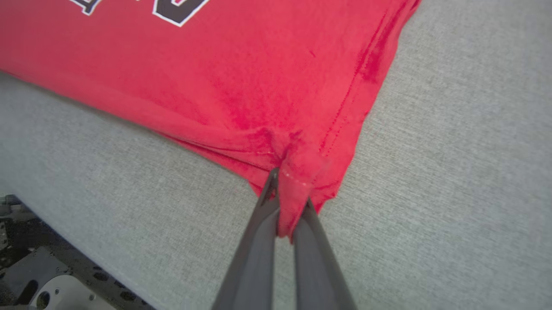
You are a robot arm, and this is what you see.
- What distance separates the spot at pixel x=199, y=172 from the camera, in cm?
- Approx. 13.1 cm
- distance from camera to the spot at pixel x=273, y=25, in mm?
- Approx. 144 mm
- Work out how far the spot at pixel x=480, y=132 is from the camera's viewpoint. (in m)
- Approx. 0.123 m
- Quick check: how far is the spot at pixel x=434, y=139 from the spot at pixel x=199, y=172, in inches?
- Approx. 5.6 in
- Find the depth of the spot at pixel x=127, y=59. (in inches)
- Approx. 5.8 in
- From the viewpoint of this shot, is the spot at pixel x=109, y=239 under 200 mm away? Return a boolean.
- True
